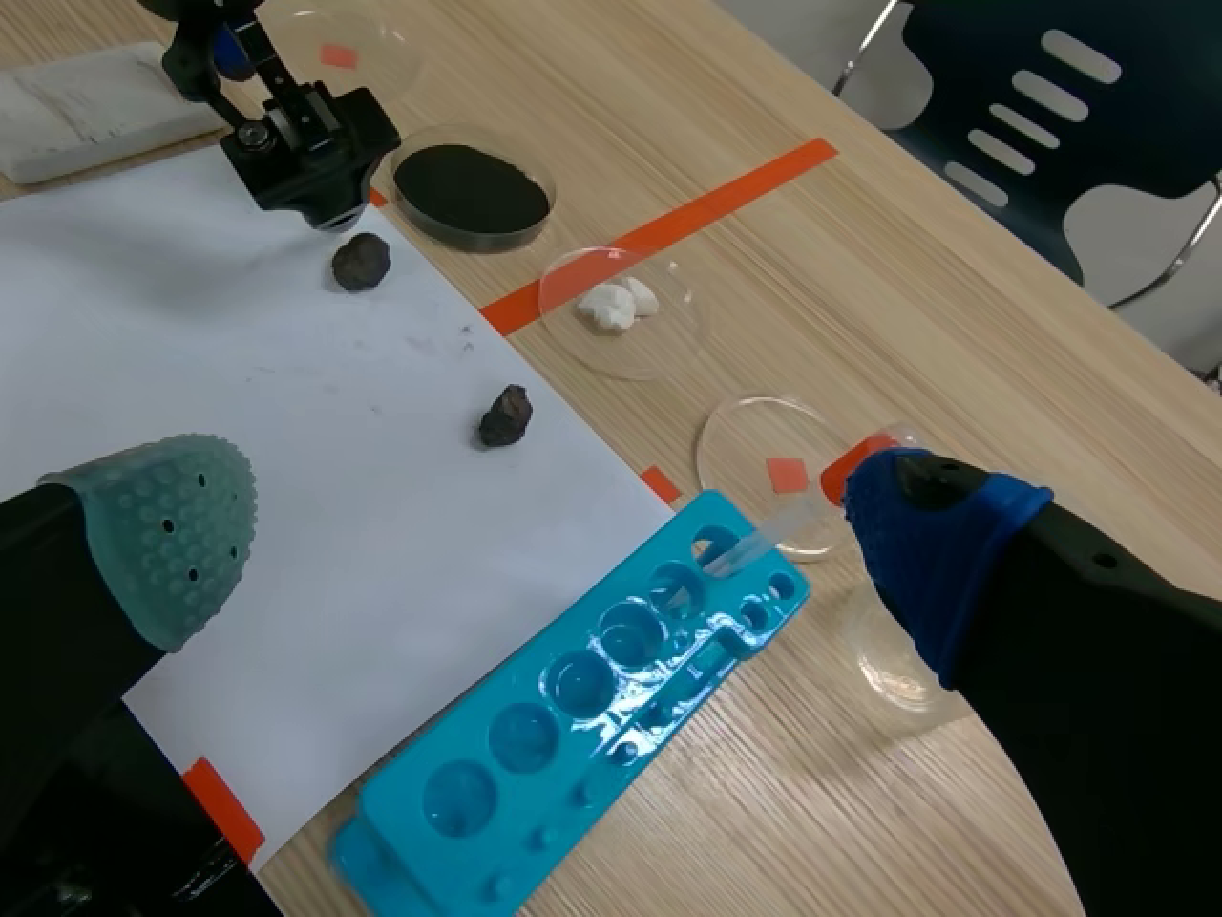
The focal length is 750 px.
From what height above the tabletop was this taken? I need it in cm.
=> 28.5
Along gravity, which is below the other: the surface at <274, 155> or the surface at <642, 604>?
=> surface at <642, 604>
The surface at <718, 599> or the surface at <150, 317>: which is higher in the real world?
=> surface at <718, 599>
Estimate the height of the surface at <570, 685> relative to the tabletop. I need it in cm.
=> 1.6
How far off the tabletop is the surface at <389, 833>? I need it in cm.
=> 2.0
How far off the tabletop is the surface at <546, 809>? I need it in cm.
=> 1.6
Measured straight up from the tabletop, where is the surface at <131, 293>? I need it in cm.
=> 0.0
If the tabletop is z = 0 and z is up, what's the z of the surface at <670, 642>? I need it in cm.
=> 2.2
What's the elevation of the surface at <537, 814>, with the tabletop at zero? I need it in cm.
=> 1.6
